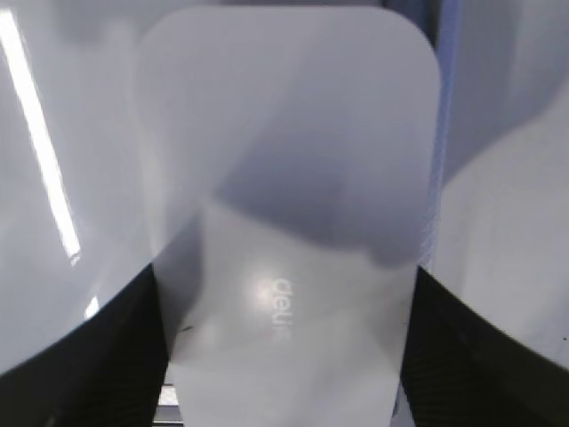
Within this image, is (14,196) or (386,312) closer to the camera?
(386,312)

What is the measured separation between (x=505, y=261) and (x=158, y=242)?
0.371 ft

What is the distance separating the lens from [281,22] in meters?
0.082

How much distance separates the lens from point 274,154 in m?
0.089

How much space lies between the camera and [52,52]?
0.117 metres

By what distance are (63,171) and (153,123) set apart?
6.0 centimetres

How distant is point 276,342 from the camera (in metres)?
0.108

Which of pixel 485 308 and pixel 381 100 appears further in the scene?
pixel 485 308

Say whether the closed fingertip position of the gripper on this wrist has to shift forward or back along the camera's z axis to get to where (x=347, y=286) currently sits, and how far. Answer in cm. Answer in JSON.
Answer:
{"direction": "back", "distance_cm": 2.1}

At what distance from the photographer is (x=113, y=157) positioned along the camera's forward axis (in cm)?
13.0

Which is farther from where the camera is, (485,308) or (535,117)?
(485,308)

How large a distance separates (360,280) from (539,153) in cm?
7.2

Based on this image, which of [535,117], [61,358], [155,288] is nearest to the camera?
[61,358]

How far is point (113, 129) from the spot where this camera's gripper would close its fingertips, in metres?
0.066

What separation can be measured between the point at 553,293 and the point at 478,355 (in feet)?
0.317

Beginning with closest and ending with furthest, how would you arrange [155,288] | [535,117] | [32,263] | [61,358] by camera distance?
1. [61,358]
2. [155,288]
3. [535,117]
4. [32,263]

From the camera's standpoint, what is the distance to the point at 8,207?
139mm

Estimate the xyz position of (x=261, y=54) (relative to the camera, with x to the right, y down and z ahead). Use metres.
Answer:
(-0.005, -0.027, 0.084)

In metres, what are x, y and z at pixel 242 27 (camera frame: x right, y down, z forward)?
(-0.008, -0.032, 0.083)

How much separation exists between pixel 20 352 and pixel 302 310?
0.124 meters

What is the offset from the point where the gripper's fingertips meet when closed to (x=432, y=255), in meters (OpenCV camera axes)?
(0.050, -0.006, 0.026)

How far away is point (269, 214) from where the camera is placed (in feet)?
0.307

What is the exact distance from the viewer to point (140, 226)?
0.140 m

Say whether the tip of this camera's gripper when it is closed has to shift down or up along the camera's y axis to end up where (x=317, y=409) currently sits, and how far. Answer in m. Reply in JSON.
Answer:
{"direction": "down", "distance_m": 0.033}

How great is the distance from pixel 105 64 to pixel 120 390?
0.083 meters

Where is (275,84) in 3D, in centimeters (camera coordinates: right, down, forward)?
(-0.2, -2.2, 8.5)

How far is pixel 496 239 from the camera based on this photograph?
0.469 feet
